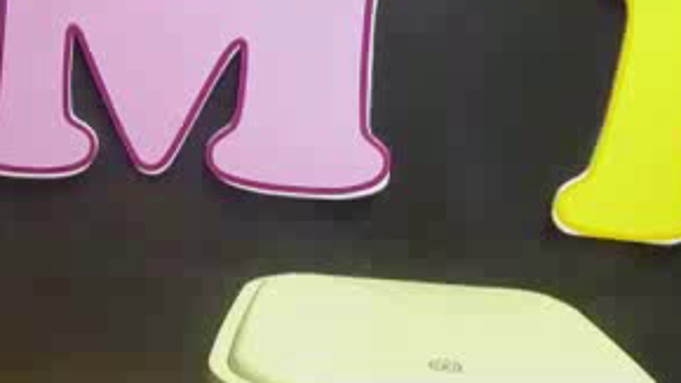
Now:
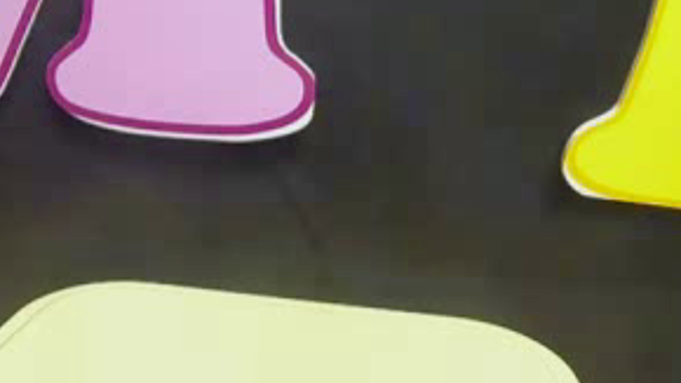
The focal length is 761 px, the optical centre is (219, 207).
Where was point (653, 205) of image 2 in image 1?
[616, 239]
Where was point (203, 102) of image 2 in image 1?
[314, 171]
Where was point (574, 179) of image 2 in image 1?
[560, 222]
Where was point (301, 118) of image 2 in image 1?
[380, 183]
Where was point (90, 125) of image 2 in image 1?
[232, 187]
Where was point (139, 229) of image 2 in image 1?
[260, 262]
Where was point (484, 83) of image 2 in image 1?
[499, 155]
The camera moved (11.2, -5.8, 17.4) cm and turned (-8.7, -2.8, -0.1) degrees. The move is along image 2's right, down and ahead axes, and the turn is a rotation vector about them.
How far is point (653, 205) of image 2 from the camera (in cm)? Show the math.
Match in image 1: (616, 239)
Lens distortion: too large to triangulate
Estimated depth ~ 40.4 cm
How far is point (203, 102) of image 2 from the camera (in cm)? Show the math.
Match in image 1: (314, 171)
Lens distortion: too large to triangulate
Estimated depth ~ 40.3 cm
